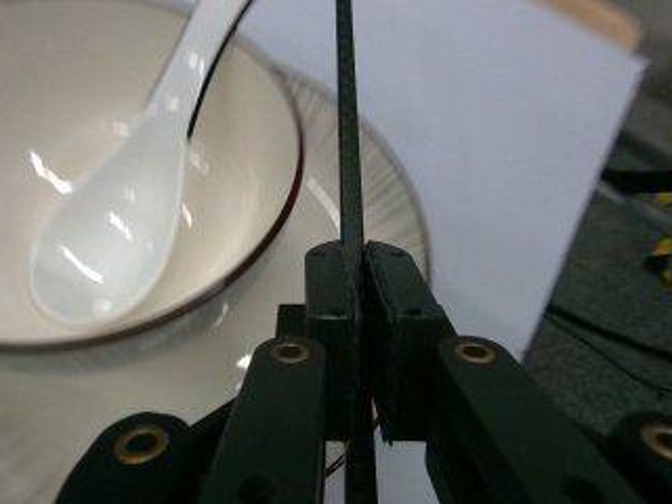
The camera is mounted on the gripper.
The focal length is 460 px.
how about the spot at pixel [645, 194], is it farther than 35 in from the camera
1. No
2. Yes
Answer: 2
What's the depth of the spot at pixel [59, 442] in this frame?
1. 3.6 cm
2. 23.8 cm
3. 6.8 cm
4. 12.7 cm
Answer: 4
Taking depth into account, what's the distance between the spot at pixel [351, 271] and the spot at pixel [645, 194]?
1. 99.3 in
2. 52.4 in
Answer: 2
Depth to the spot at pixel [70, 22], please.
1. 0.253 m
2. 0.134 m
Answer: 2
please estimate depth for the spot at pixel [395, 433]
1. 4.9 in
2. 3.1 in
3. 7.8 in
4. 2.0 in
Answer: 2
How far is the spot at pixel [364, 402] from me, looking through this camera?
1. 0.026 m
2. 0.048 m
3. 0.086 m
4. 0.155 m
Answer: 3
